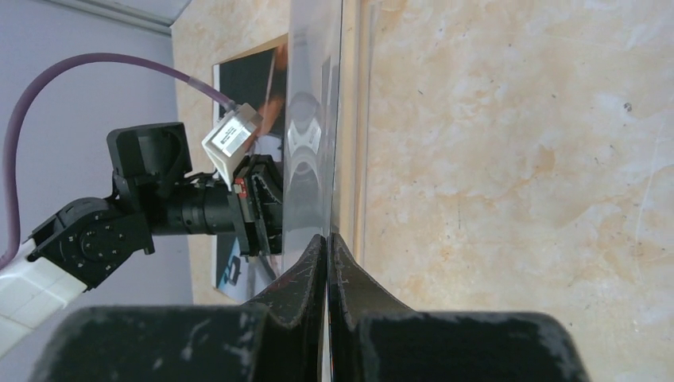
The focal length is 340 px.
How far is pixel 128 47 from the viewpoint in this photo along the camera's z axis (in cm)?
73.8

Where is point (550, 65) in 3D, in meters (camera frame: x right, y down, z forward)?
(0.157, -0.094, 0.250)

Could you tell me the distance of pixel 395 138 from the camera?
1.141 ft

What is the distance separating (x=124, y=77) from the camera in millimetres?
724

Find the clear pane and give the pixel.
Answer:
[314, 119]

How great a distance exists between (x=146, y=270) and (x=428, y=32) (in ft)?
2.279

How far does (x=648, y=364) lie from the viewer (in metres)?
0.217

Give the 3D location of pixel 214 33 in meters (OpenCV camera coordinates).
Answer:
(-0.219, -0.285, 0.610)

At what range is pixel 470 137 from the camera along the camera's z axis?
29.3 cm

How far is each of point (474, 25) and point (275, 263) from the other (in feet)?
1.235

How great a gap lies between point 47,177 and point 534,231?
2.525 ft

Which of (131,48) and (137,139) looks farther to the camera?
(131,48)

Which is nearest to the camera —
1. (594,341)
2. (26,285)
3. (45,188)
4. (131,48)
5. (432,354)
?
(432,354)

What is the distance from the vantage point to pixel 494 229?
0.282 meters

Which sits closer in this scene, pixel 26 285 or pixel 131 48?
pixel 26 285

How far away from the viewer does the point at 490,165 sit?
0.927ft

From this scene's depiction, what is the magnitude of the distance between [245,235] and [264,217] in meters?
0.026

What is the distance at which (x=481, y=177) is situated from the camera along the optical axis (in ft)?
0.946
